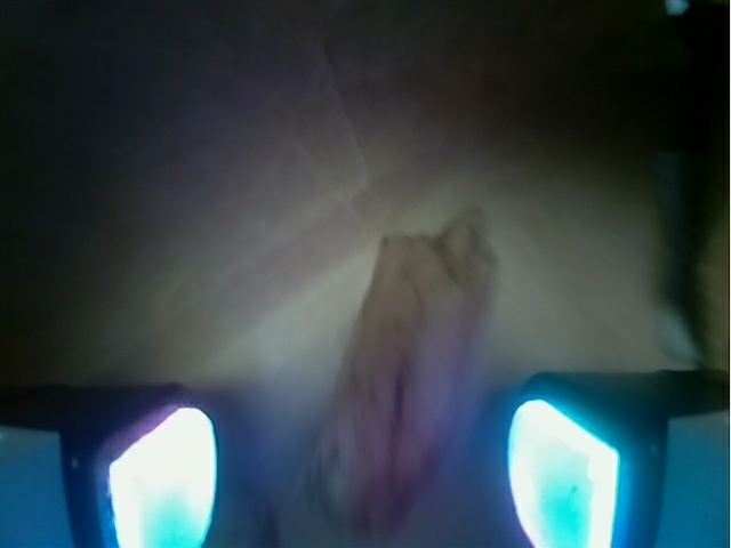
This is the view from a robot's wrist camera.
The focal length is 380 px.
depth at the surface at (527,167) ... 0.09m.
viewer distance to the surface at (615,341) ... 0.08m.
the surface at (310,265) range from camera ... 0.09m.
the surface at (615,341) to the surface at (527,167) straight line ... 0.05m.
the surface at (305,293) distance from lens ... 0.09m.
